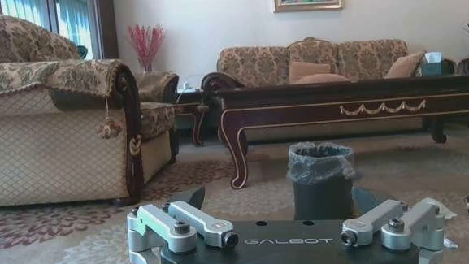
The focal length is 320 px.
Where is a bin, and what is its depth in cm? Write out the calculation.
Pixel: (322, 179)
Endpoints: (292, 181), (353, 181)
Apparent span = 353 - 292 = 61 px
Physical span: about 21.1 cm
Distance from the camera = focal length * physical span / apparent span = 320 * 21.1 / 61 = 110.7 cm
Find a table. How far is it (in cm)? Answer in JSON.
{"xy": [366, 95], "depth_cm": 164.9}
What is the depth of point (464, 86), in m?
1.669
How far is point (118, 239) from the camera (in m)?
1.151
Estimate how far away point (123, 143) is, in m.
1.465
